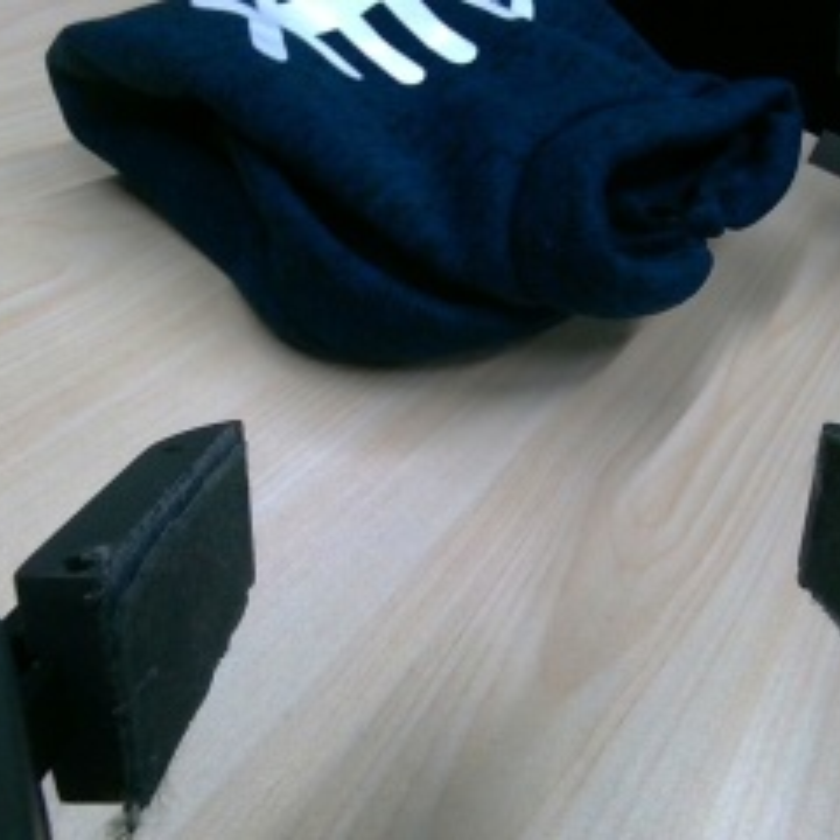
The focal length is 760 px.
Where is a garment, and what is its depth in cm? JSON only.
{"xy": [442, 166], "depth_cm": 19.8}
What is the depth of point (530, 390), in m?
0.21
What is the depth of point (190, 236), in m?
0.22
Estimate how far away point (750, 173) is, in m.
0.24
